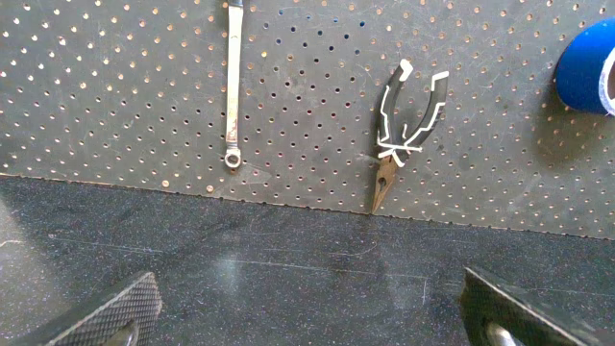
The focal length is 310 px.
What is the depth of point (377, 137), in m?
0.34
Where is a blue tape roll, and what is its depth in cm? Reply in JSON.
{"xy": [588, 69], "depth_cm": 27.9}
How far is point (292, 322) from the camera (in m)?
0.25
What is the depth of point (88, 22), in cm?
29.6
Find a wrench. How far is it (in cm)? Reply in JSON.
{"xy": [232, 82], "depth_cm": 31.5}
